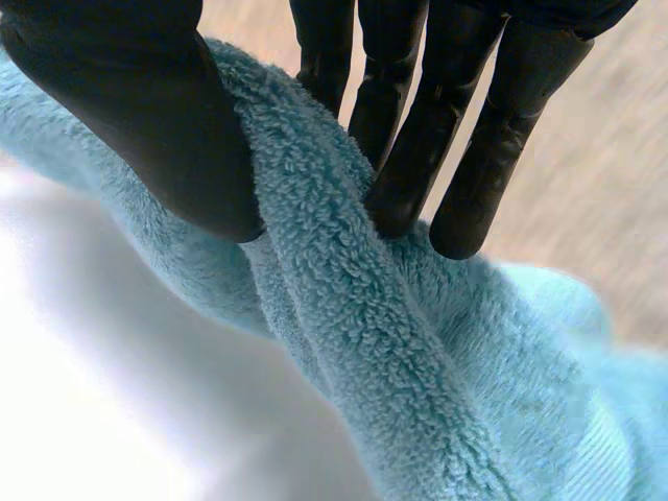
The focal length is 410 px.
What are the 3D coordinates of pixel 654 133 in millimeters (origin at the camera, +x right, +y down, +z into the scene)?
(382, -134, 479)

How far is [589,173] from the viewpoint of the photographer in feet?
1.692

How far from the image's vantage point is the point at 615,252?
0.506m

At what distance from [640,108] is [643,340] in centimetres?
28.1

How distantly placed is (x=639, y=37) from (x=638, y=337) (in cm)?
36.0

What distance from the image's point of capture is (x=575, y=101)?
0.518 meters

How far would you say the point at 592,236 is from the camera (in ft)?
1.698

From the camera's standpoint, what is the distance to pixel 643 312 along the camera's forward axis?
49.6cm

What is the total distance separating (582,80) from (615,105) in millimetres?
50

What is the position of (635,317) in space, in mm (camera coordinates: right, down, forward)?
(375, 87, 500)

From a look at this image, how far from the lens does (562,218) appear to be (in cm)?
53.5

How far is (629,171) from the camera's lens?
1.620ft

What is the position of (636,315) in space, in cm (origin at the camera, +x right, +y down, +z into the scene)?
(37.5, 8.4, 50.0)

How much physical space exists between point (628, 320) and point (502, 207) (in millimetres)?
207

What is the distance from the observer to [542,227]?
547mm

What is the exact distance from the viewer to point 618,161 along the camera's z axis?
499 mm
